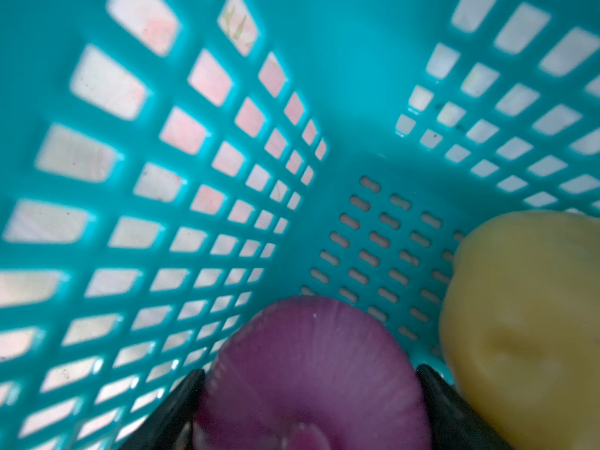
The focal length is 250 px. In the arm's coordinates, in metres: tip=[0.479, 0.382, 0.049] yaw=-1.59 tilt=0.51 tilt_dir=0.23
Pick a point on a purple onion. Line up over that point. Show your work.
Purple onion: pixel (311, 351)
Where the gripper would land: (304, 380)
Offset right in the picture ≈ 0.006 m
Offset up in the picture ≈ 0.019 m
Picture right, in the arm's axes = (cos(yaw), sin(yaw)) = (cos(-1.59), sin(-1.59)) = (-0.019, -1.000)
Picture up, in the arm's axes = (-sin(yaw), cos(yaw)) = (1.000, -0.019)
Move = offset right · picture right + offset up · picture up = 0.006 · (-0.019, -1.000) + 0.019 · (1.000, -0.019) = (0.019, -0.006) m
Target = tip + move = (0.479, 0.382) + (0.019, -0.006) = (0.498, 0.376) m
Length of the move = √(0.019² + (-0.006)²) = 0.01992 m
Lined up already (within 0.02 m)? 0.01992 < 0.02, so yes
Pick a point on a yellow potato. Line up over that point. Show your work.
Yellow potato: pixel (549, 330)
Where the gripper would land: (304, 380)
Offset right in the picture ≈ 0.067 m
Offset up in the picture ≈ 0.026 m
Picture right, in the arm's axes = (cos(yaw), sin(yaw)) = (cos(-1.59), sin(-1.59)) = (-0.019, -1.000)
Picture up, in the arm's axes = (-sin(yaw), cos(yaw)) = (1.000, -0.019)
Move = offset right · picture right + offset up · picture up = 0.067 · (-0.019, -1.000) + 0.026 · (1.000, -0.019) = (0.025, -0.067) m
Target = tip + move = (0.479, 0.382) + (0.025, -0.067) = (0.504, 0.315) m
Length of the move = √(0.025² + (-0.067)²) = 0.072 m
Lined up already (within 0.02 m)? 0.072 ≥ 0.02, so no
